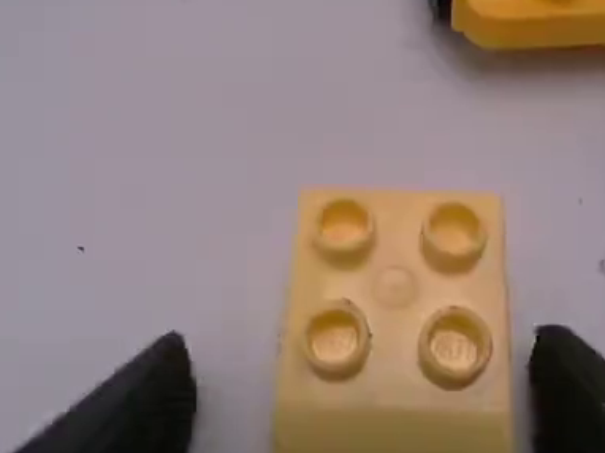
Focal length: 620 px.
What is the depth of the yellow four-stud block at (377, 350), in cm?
8.4
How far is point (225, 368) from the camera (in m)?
0.10
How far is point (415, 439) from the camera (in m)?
0.08
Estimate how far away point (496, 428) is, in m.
0.08
